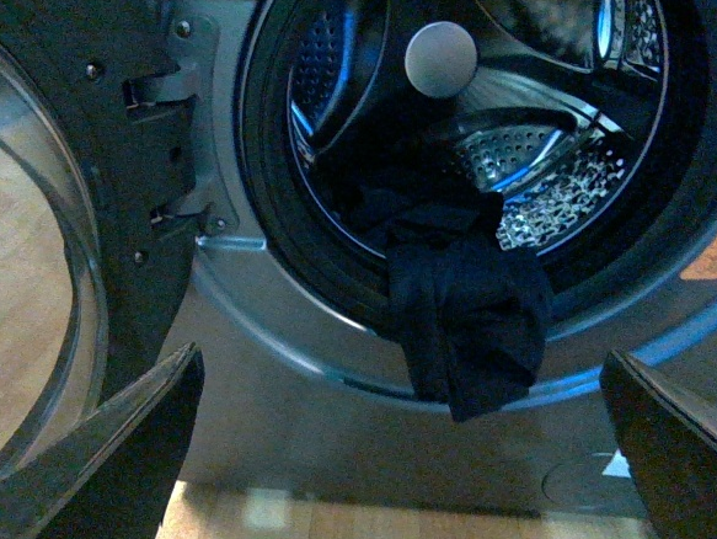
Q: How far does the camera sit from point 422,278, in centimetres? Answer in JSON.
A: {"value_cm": 45.2}
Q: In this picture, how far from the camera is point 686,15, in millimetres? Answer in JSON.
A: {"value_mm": 343}
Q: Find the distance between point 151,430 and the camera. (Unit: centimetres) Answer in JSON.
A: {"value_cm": 7.7}
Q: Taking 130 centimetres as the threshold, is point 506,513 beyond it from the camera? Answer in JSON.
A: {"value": false}
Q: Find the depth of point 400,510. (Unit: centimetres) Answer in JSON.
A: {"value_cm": 58.8}
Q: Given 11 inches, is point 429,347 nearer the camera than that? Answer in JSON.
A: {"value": false}
